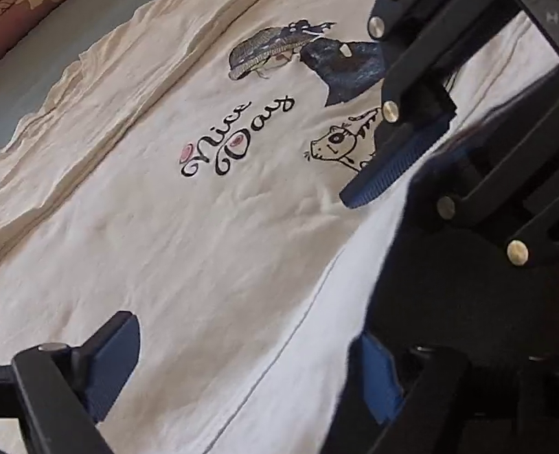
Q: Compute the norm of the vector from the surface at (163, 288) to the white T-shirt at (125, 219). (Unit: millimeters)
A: 75
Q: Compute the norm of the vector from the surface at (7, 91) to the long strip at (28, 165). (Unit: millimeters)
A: 338
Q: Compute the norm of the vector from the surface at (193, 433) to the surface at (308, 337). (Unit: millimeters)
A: 60
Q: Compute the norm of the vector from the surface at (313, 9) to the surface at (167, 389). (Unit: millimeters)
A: 298
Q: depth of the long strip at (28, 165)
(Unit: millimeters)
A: 431
